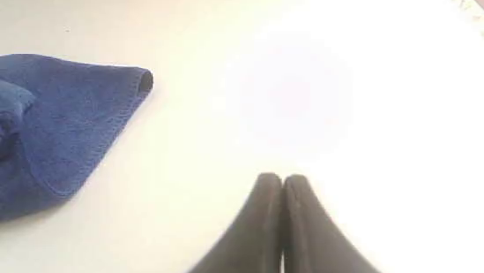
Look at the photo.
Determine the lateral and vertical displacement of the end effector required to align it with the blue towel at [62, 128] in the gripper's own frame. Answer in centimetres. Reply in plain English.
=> To center the blue towel at [62, 128] on the tool axis, the gripper moves 17.2 centimetres to the left and 7.8 centimetres down.
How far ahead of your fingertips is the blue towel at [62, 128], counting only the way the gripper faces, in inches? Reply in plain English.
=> The approach-axis offset between the TCP and the blue towel at [62, 128] is 8.6 inches.
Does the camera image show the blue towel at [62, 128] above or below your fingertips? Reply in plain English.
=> The blue towel at [62, 128] appears above the fingertips in the camera image.
